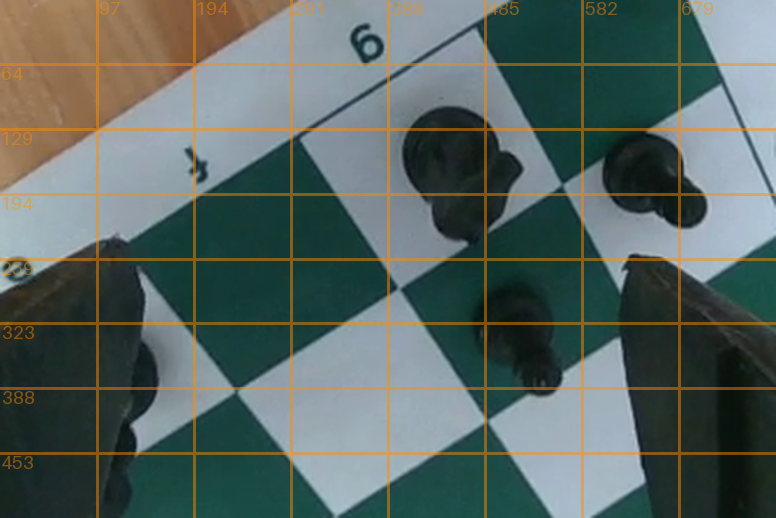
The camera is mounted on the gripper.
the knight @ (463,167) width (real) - 1.7 cm
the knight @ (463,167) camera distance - 17.1 cm
